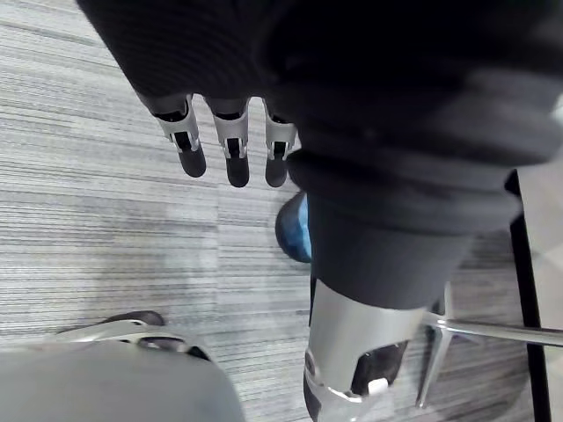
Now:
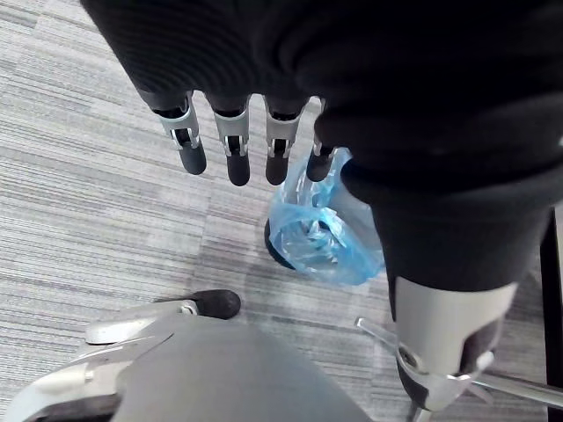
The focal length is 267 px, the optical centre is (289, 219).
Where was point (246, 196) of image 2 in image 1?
[252, 199]
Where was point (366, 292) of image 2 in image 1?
hidden
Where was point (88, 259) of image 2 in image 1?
[108, 294]
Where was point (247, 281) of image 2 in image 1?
[268, 283]
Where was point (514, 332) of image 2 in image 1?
[491, 279]
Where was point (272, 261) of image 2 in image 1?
[287, 259]
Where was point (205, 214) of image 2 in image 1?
[216, 225]
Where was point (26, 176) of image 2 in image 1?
[17, 217]
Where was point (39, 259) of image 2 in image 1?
[55, 305]
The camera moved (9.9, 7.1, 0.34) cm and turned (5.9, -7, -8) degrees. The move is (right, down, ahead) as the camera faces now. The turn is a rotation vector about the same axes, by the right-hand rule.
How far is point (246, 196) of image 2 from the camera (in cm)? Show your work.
Match in image 1: (252, 199)
Lens distortion: small
Without the rotation = (252, 199) rotated by (-5.9, 7, 8) degrees = (286, 224)
Shift in x = 286 − 246 = 40 px
Pixels from centre = 286 − 289 = -3 px
Depth = (focal length × move right − pixels from centre × move ahead) / shift = (267 × 9.9 − (-3) × 0.34) / 40 = (2643.3 − (-1.02)) / 40 = 2644.32 / 40 = 66.1 cm
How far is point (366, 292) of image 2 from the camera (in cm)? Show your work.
Match in image 1: hidden, so can't triangulate
Depth by eye ≈ 71.7 cm
